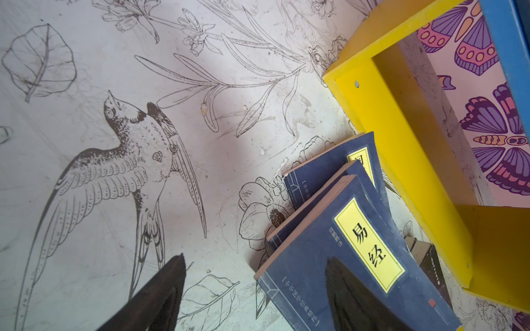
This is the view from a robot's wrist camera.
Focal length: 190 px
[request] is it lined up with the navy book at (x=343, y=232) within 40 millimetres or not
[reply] no
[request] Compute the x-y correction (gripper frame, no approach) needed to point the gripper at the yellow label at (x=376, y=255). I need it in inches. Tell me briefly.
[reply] Go 4.9 inches right and 3.0 inches down.
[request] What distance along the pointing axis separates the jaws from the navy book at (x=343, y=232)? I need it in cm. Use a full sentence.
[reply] Counting only the direction the gripper points, the navy book at (x=343, y=232) is ahead of the jaw tips by 7.1 centimetres.
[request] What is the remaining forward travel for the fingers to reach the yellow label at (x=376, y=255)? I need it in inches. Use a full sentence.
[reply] The approach depth from the fingertips to the yellow label at (x=376, y=255) is about 2.6 inches.
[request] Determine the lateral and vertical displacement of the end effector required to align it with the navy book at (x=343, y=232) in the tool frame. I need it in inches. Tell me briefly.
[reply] Go 3.5 inches right and 2.0 inches down.
